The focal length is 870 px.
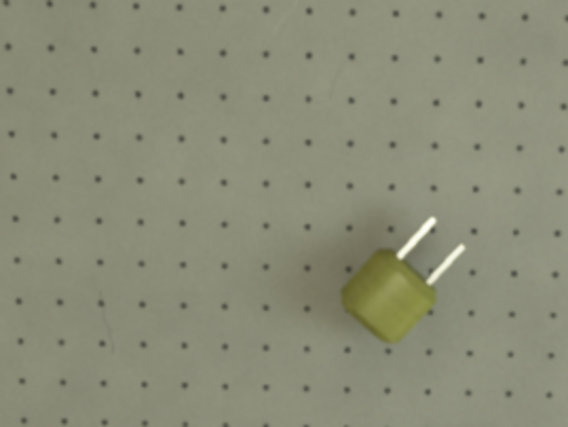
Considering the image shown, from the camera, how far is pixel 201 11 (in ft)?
0.97

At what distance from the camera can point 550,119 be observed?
0.28 m

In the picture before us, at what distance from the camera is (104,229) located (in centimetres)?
30.7

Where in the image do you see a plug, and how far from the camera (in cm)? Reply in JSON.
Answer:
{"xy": [391, 290], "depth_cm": 27.5}

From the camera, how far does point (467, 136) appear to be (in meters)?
0.29

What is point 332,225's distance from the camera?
295 mm
